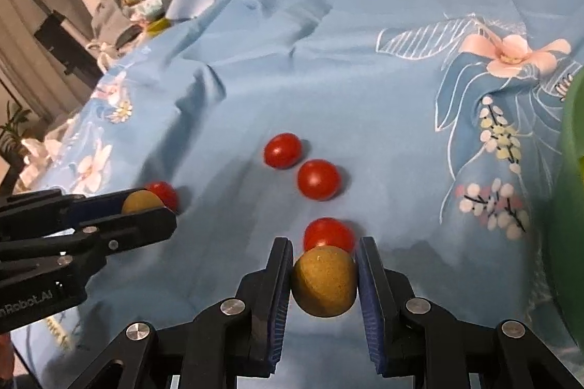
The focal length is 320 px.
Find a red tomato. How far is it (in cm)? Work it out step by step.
Pixel: (318, 177)
Opposite edges: (297, 180), (340, 180)
Size in the image = 340 - 297 = 43 px
Physical size: about 2.8 cm
Depth = focal length * physical size / size in the image = 320 * 2.8 / 43 = 20.8 cm
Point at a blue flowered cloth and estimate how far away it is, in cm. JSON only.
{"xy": [421, 67], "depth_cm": 25.7}
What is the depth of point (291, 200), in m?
0.220
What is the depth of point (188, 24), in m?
0.512
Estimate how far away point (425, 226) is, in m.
0.178
